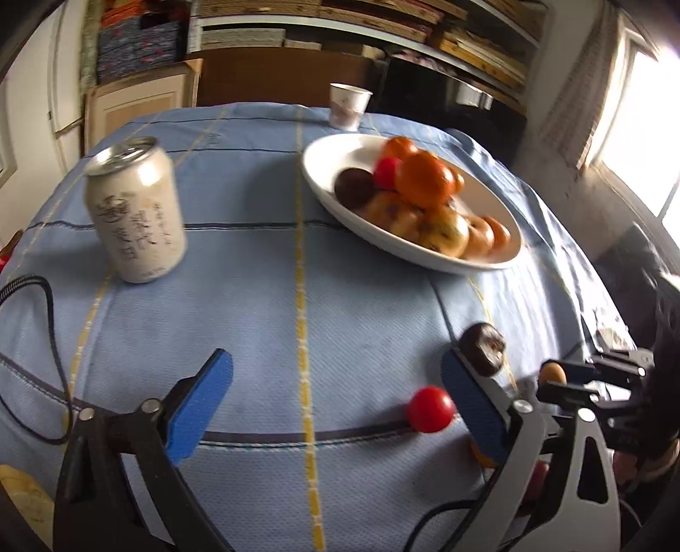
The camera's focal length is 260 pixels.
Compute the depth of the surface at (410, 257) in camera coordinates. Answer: roughly 7.3 inches
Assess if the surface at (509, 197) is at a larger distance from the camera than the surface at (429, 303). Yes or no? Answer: yes
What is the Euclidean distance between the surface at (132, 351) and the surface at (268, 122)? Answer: roughly 17.1 inches
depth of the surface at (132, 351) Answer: roughly 4.8 inches
